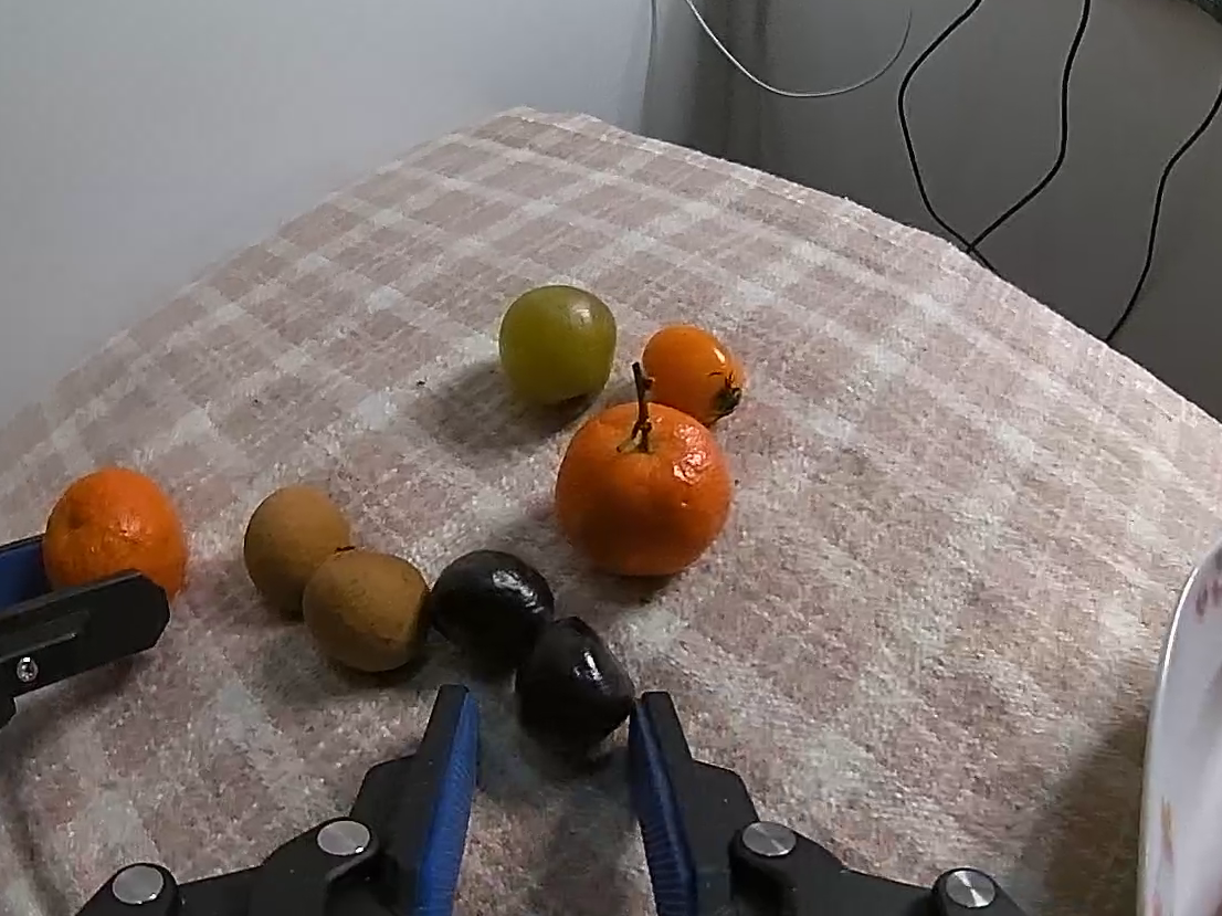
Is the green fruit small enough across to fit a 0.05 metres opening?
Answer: yep
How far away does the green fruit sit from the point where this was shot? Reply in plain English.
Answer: The green fruit sits about 0.167 metres away.
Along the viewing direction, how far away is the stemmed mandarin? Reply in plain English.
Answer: Its depth is about 0.133 metres.
